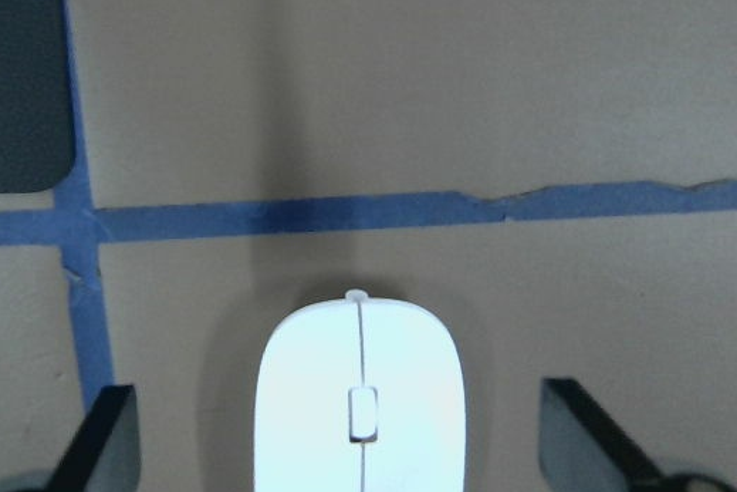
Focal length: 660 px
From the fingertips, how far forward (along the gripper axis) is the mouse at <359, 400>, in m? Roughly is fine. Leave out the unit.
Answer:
0.01
